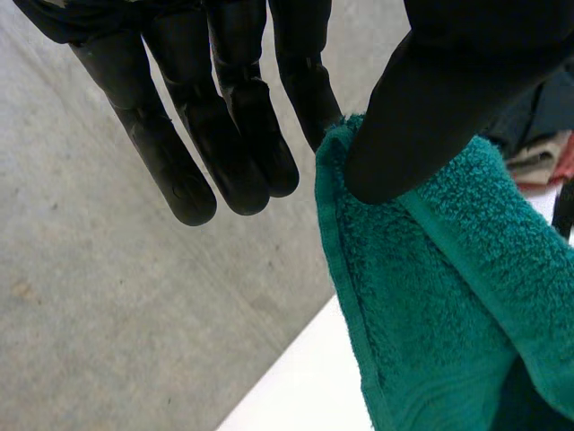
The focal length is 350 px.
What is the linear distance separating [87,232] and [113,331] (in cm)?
18.0

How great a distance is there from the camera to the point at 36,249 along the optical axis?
0.58 meters

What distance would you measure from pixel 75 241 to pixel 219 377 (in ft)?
1.17

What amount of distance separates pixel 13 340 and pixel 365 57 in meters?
1.00

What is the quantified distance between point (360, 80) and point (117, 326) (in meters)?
0.81

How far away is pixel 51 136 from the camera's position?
0.62 m

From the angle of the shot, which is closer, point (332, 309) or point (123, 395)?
point (123, 395)

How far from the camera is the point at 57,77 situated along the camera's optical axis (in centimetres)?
63.6

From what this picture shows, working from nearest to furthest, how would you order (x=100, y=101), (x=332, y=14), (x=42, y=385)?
1. (x=42, y=385)
2. (x=100, y=101)
3. (x=332, y=14)

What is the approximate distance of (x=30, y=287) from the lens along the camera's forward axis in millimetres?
568

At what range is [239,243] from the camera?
72.7 cm

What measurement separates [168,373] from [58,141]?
45.9cm

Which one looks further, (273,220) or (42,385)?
(273,220)

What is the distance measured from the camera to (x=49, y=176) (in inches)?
23.85

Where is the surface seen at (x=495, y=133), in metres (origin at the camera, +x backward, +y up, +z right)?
(-0.527, 0.129, 0.313)

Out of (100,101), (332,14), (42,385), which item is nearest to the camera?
(42,385)

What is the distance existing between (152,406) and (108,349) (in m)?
0.13

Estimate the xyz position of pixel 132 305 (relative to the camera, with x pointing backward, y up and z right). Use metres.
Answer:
(-0.625, -0.155, -0.278)

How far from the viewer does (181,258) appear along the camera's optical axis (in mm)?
674

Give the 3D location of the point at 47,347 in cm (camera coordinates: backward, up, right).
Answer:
(-56.4, -20.9, -38.8)

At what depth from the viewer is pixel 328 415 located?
0.46 meters

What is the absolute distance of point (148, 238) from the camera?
2.151 feet
